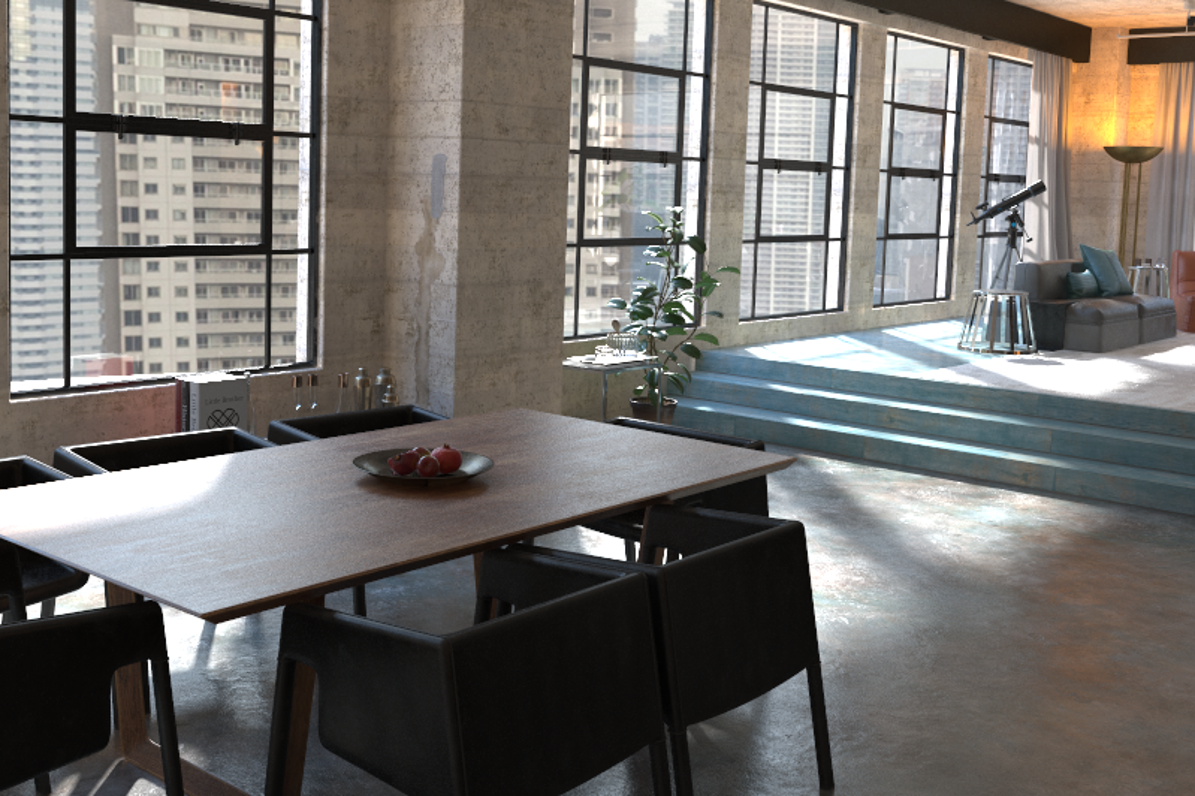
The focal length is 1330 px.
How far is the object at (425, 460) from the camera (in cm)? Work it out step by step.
Edges: (390, 466), (461, 457)
Real span: about 22.3 cm
Span in the image = sqrt((461 - 390)^2 + (466 - 457)^2) = 72 px
Depth = focal length * real span / span in the image = 1330 * 22.3 / 72 = 411.9 cm
